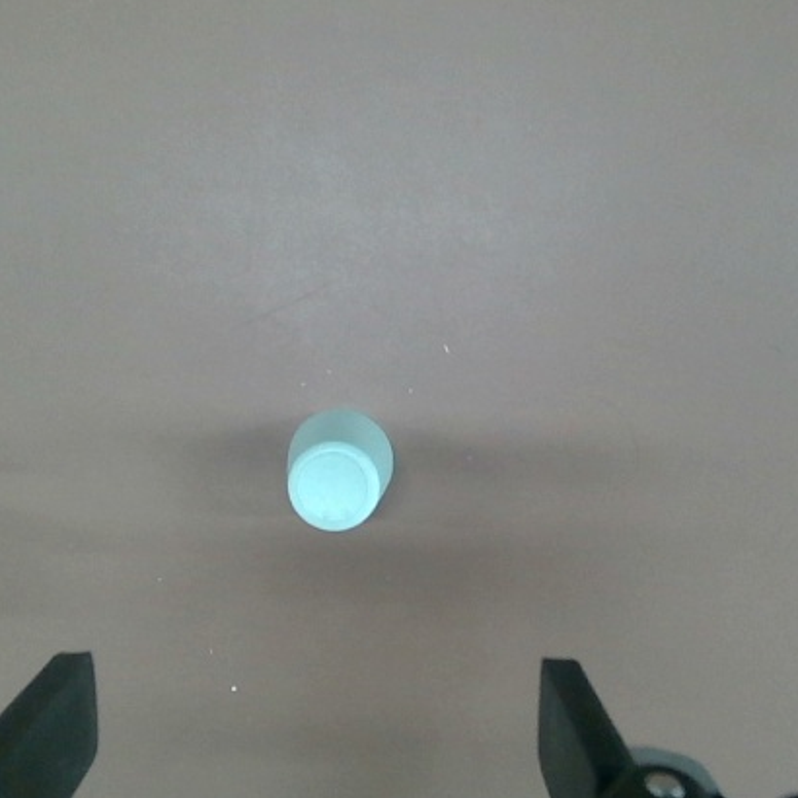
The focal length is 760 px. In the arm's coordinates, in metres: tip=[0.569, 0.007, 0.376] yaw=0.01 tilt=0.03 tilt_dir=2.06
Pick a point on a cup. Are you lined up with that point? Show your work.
Cup: pixel (337, 471)
Going straight down, the gripper lands at: (359, 457)
Error right in the picture: about -0.014 m
Error up in the picture: about -0.009 m
Picture right, in the arm's axes = (cos(yaw), sin(yaw)) = (cos(0.01), sin(0.01)) = (1.000, 0.010)
Picture up, in the arm's axes = (-sin(yaw), cos(yaw)) = (-0.010, 1.000)
Move = error right * picture right + error up * picture up = -0.014 * (1.000, 0.010) + (-0.009) * (-0.010, 1.000) = (-0.014, -0.009) m
Goal = tip + move = (0.569, 0.007) + (-0.014, -0.009) = (0.555, -0.002) m
Distance to move = sqrt((-0.014)^2 + (-0.009)^2) = 0.017 m
Lined up (within 0.02 m)? 0.017 < 0.02, so yes
